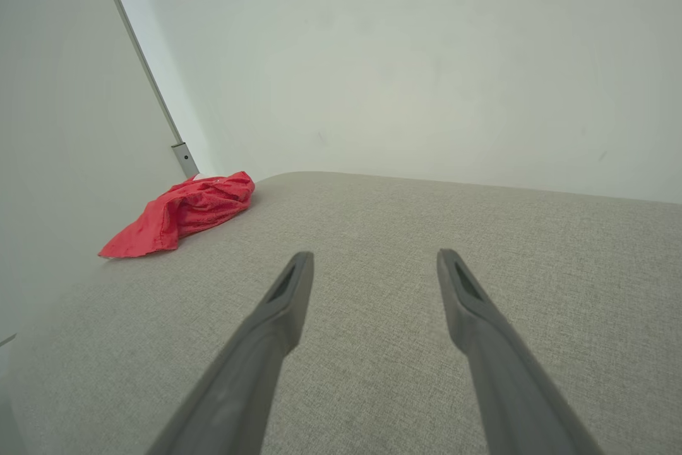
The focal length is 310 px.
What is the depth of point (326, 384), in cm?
19.5
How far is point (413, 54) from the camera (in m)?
0.544
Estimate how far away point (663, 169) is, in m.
0.429
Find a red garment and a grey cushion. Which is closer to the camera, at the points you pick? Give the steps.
Red garment: at (184, 212), depth ≈ 40.5 cm
Grey cushion: at (518, 253), depth ≈ 26.2 cm
Comparison: 26.2 < 40.5
Closer to the camera: grey cushion
